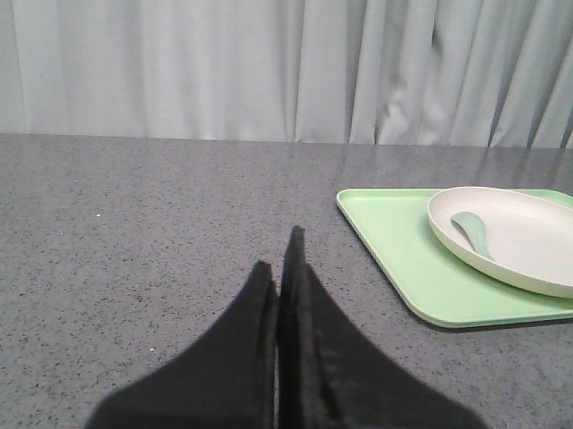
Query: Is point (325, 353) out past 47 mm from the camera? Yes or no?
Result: yes
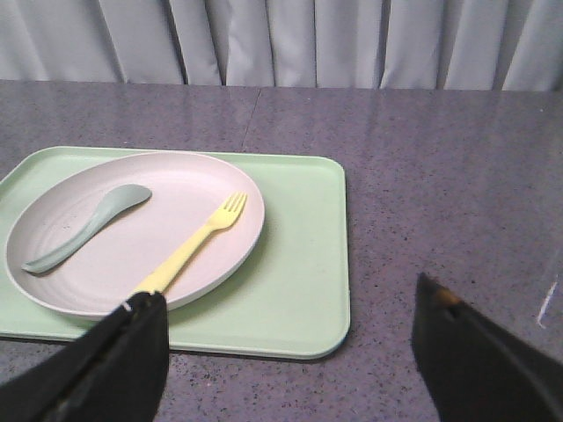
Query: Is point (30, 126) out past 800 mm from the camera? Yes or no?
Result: no
